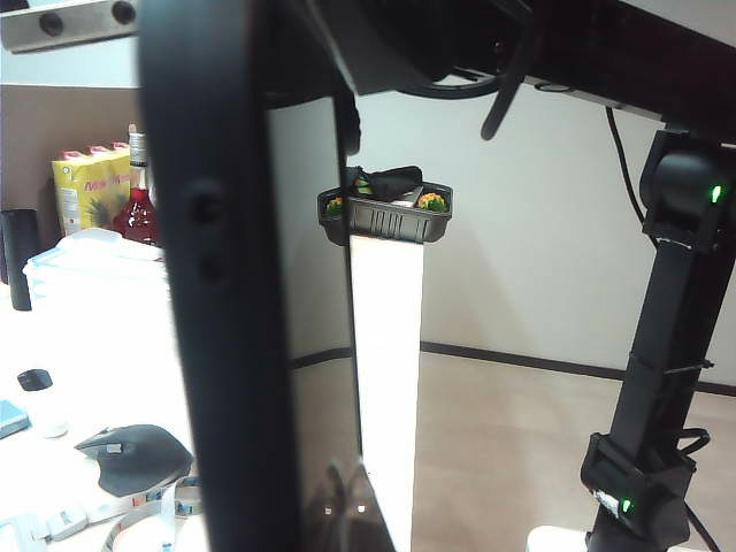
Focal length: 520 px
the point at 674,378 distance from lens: 0.40 metres
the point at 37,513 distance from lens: 0.48 metres
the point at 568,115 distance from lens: 2.01 metres
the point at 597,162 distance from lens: 2.05 metres
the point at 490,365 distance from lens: 2.38 metres
